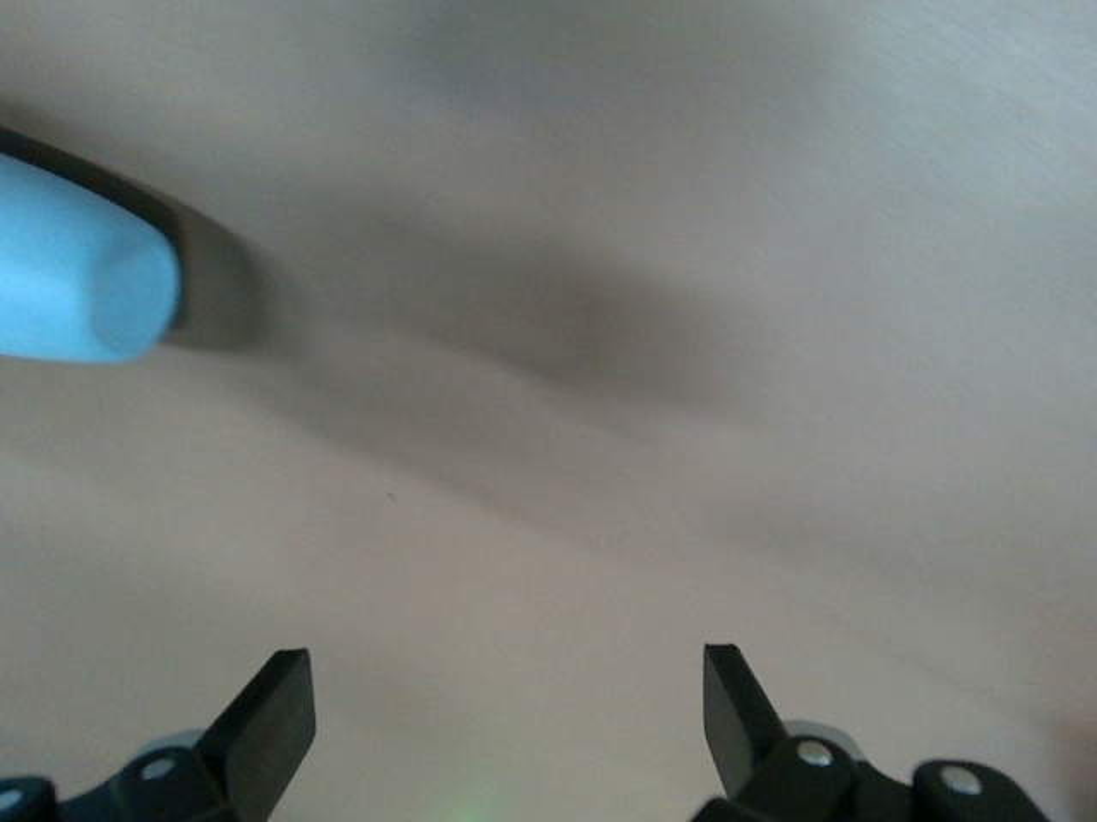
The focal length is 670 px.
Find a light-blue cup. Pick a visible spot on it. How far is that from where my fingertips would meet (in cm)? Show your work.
Where the fingertips would meet: pixel (509, 655), depth ≈ 16.4 cm
Light-blue cup: pixel (89, 274), depth ≈ 22.5 cm
Forward = object depth - fingertip depth = 22.5 - 16.4 = 6.1 cm
Right of the fingertips ≈ -14.7 cm
Down from the fingertips ≈ -10.7 cm
Straight-line distance = √(forward² + right² + down²) = √(6.1² + (-14.7)² + (-10.7)²) = 19.2 cm
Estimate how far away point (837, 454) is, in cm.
23.3
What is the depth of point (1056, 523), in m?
0.23
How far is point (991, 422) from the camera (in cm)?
21.4
